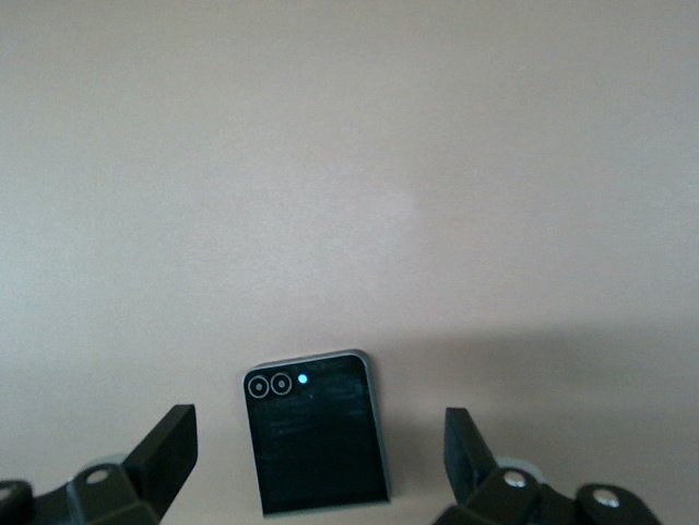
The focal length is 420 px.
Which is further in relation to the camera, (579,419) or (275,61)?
(275,61)

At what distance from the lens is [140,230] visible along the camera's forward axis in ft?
0.879

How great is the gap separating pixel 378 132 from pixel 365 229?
0.058 metres

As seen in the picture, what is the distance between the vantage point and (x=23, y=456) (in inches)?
10.64

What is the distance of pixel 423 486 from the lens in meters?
0.236

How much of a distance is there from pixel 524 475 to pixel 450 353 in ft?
0.445

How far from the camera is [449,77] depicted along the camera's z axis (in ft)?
0.814

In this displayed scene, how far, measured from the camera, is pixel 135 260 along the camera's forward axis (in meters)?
0.267

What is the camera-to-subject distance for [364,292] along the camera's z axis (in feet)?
0.812

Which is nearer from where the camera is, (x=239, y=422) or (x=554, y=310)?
(x=554, y=310)

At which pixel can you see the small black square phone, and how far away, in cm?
(318, 432), 23.3 cm

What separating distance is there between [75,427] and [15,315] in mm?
84

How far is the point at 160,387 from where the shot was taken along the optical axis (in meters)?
0.261

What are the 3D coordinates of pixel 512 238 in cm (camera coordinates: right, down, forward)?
(9.1, -1.4, 23.8)

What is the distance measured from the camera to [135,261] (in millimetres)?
267

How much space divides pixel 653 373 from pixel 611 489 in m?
0.163

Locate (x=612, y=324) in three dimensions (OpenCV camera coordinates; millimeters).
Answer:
(142, 33, 229)

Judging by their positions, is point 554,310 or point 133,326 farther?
point 133,326
